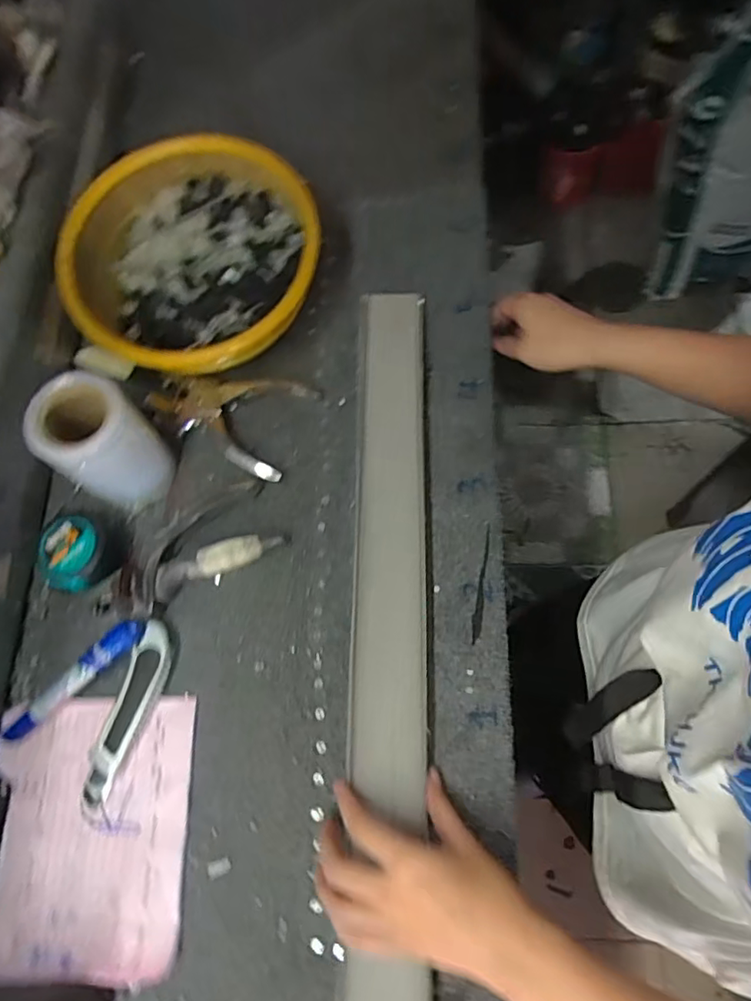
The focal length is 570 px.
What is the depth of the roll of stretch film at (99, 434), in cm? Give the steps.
Edges: (36, 392), (169, 488)
Real span across the line of sight ~ 14.1 cm
Span in the image = sqrt((169 - 36)**2 + (488 - 392)**2) = 164 px
Distance from the camera = focal length * real span / span in the image = 570 * 14.1 / 164 = 49.0 cm
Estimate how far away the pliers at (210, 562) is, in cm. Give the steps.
Edges: (97, 591), (262, 491)
Real span across the line of sight ~ 16.7 cm
Span in the image = sqrt((262 - 97)**2 + (591 - 491)**2) = 193 px
Distance from the camera = focal length * real span / span in the image = 570 * 16.7 / 193 = 49.3 cm
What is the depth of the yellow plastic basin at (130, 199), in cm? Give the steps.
Edges: (55, 254), (320, 254)
Real span across the line of sight ~ 25.7 cm
Span in the image = 320 - 55 = 265 px
Distance from the camera = focal length * real span / span in the image = 570 * 25.7 / 265 = 55.3 cm
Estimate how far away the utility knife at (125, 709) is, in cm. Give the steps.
Edges: (166, 624), (89, 818)
Real span across the line of sight ~ 16.8 cm
Span in the image = sqrt((166 - 89)**2 + (818 - 624)**2) = 209 px
Distance from the camera = focal length * real span / span in the image = 570 * 16.8 / 209 = 45.8 cm
